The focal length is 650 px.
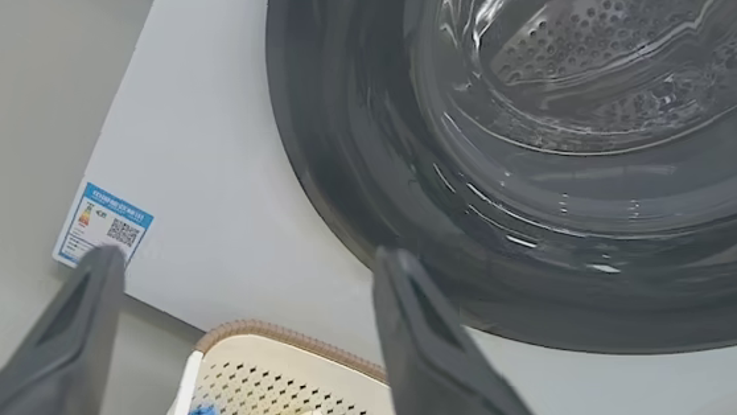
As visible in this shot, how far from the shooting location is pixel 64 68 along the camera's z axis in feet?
2.663

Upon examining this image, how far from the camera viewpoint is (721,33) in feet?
1.538

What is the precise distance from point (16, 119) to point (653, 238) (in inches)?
25.86

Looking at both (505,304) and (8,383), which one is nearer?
(8,383)

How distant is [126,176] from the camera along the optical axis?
51.3 cm

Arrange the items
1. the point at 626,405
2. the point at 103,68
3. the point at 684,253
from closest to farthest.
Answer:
the point at 684,253
the point at 626,405
the point at 103,68

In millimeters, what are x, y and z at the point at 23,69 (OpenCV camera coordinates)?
(-445, -178, 768)

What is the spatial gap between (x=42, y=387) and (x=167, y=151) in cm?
44.1

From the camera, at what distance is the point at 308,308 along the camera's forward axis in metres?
0.598

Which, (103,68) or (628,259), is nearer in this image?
(628,259)

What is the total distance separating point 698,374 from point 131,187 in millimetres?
509

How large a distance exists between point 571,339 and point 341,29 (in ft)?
0.988

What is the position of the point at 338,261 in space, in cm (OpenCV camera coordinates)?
(-2.7, 4.6, 55.9)

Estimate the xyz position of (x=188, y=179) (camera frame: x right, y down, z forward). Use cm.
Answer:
(-14.6, -2.2, 51.1)

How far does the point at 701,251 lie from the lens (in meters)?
0.507

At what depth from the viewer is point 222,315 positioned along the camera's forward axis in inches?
24.00

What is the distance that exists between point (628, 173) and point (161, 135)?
1.172 feet

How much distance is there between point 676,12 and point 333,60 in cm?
23.1

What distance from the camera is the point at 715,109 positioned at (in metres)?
0.506

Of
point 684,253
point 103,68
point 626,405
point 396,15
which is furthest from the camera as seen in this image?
point 103,68

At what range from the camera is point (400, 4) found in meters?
0.417

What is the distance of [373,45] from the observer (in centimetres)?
42.2
